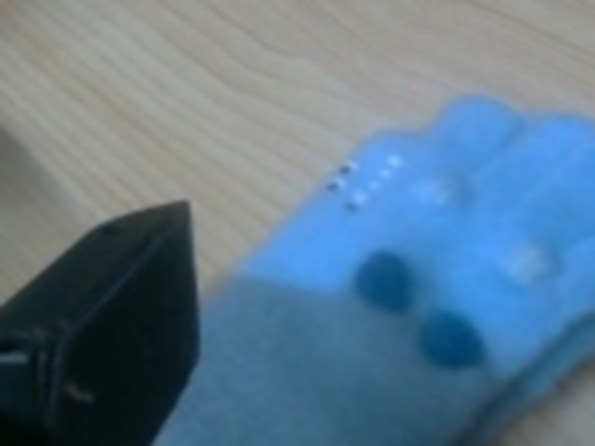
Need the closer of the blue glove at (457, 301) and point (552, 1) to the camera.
The blue glove at (457, 301)

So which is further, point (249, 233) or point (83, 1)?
Point (83, 1)

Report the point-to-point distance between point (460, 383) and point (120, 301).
8.7 centimeters

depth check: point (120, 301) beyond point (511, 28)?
No

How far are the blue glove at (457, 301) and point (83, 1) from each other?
19.7 centimeters

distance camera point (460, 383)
14.6 centimeters

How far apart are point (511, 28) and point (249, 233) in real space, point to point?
10.3 centimeters

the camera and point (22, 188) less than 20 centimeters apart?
No

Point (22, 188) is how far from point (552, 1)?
17.5 centimeters

